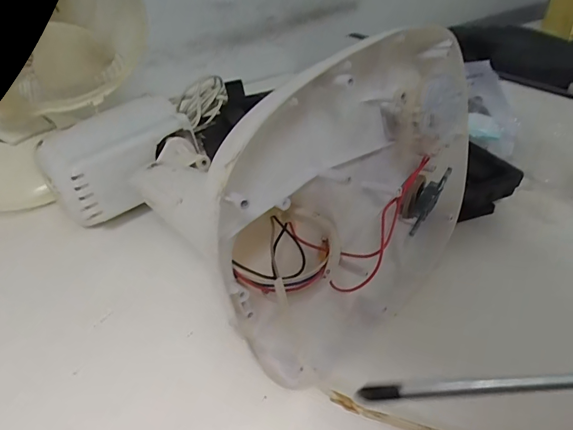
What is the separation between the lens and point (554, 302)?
1.156ft

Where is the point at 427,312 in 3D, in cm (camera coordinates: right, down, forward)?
(11.4, 7.8, 33.7)

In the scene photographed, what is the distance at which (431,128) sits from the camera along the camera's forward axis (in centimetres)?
26.3

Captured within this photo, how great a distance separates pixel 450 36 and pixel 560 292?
239mm

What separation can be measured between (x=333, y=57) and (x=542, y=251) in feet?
1.72

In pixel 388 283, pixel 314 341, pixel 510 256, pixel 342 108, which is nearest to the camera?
pixel 342 108

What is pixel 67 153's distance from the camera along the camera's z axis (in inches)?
14.52

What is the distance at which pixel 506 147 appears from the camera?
0.42 m

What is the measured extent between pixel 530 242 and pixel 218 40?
544mm

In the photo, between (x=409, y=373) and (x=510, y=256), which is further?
(x=510, y=256)

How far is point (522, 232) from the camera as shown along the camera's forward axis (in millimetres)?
389

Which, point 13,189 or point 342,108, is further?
point 13,189

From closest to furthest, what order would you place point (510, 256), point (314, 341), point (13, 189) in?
1. point (314, 341)
2. point (510, 256)
3. point (13, 189)

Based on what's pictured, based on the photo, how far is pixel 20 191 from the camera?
18.37 inches

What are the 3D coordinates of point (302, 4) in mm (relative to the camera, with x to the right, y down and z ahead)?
(27, -357, 709)

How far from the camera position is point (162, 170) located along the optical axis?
1.141 ft

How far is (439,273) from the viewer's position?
0.35 m

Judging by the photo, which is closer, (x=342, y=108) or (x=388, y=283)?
(x=342, y=108)

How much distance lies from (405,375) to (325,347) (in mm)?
67

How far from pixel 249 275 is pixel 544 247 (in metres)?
0.29

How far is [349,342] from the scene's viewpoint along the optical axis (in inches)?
11.52

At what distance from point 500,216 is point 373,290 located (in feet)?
0.59

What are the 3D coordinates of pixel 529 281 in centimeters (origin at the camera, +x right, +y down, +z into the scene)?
(21.0, 5.7, 36.1)
